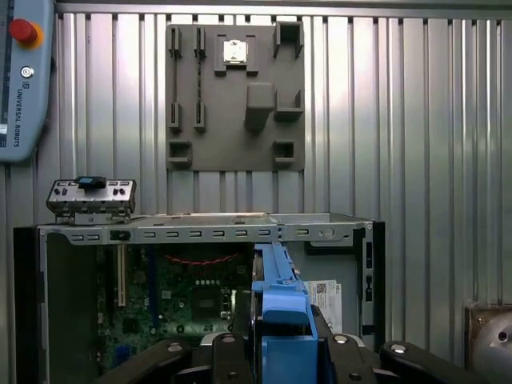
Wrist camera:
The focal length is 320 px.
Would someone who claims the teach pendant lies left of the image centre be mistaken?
no
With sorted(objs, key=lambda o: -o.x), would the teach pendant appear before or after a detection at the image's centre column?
after
